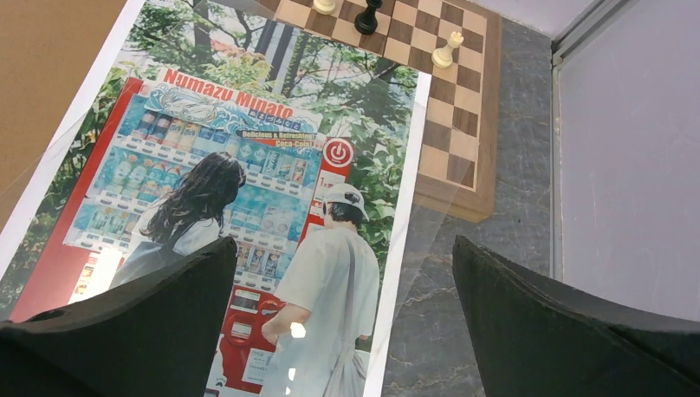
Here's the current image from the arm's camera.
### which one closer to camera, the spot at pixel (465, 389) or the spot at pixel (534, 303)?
The spot at pixel (534, 303)

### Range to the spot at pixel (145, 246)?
Approximately 28.1 cm

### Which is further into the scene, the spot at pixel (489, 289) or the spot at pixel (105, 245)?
The spot at pixel (105, 245)

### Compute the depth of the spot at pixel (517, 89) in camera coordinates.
Approximately 48.0 cm

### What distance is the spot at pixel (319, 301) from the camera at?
Approximately 29.9 cm

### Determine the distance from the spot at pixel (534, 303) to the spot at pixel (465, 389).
Approximately 28.4 cm

